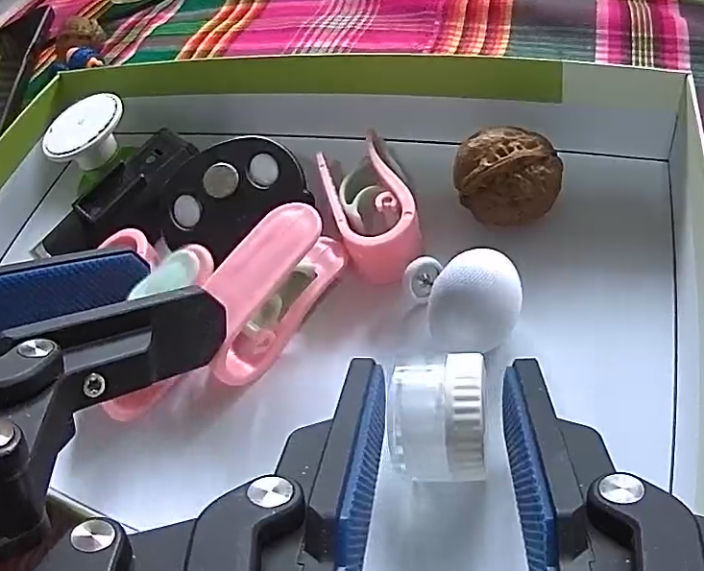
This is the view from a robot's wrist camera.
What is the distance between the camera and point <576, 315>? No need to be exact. 0.14 metres
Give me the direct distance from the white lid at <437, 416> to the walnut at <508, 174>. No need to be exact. 0.07 metres
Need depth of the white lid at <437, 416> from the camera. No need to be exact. 0.11 metres
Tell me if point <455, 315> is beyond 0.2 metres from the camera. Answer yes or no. no
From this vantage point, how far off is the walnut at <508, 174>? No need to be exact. 0.15 metres
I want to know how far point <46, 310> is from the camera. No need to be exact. 0.14 metres
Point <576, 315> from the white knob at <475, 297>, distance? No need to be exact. 0.03 metres
